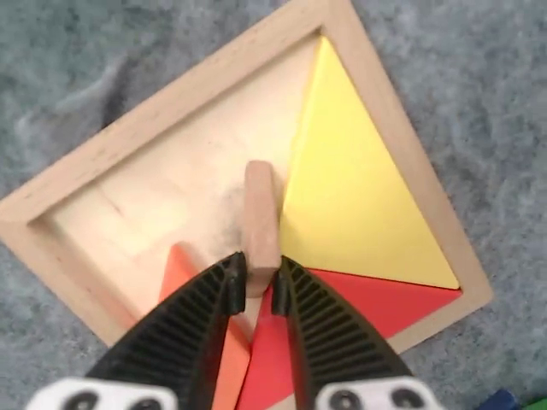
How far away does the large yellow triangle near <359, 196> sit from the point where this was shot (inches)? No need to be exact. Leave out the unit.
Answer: 5
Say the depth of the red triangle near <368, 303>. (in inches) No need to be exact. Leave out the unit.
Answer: 6
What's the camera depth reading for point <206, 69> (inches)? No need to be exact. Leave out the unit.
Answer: 5
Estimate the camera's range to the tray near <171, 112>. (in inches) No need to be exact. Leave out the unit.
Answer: 5
